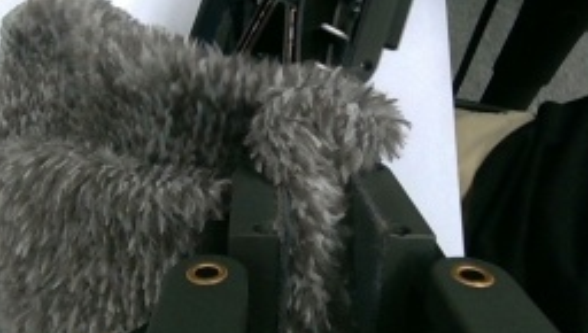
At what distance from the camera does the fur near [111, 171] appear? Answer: around 4.2 inches
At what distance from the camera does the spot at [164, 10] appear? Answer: around 10.4 inches
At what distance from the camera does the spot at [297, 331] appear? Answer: around 3.3 inches
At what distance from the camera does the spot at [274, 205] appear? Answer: around 3.3 inches
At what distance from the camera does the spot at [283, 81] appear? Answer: around 4.1 inches
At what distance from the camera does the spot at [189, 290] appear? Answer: around 2.6 inches
